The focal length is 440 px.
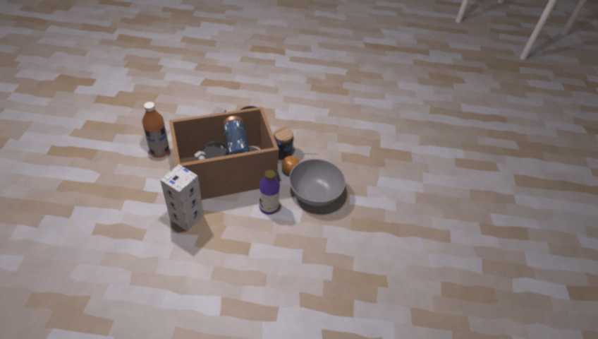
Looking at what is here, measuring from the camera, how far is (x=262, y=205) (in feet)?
4.429

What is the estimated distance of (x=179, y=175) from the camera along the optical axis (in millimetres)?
1210

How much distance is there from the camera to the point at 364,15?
87.73 inches

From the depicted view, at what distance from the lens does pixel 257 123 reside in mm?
1483

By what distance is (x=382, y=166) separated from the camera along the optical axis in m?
1.546

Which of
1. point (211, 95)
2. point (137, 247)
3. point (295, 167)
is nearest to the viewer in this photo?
point (137, 247)

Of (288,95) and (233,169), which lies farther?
(288,95)

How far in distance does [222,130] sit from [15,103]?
813mm

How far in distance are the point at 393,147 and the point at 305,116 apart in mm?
348

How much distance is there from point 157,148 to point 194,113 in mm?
251

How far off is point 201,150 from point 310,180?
1.260 feet

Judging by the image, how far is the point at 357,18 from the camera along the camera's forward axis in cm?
221.0

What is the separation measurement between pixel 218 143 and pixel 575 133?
138.3cm

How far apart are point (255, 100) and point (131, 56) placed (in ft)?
1.937

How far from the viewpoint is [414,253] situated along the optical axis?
131.9cm

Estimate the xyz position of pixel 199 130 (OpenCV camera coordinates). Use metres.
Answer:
(-0.320, -0.127, 1.430)

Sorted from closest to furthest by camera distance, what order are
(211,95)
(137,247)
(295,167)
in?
(137,247) → (295,167) → (211,95)

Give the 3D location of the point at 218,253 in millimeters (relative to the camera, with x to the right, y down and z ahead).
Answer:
(-232, 242, 1270)

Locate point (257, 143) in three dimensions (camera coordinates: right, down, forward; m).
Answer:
(-0.145, -0.091, 1.556)

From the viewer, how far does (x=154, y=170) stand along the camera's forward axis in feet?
4.785

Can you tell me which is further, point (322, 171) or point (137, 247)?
point (322, 171)

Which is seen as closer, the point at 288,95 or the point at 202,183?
the point at 202,183

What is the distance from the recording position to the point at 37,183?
4.560ft
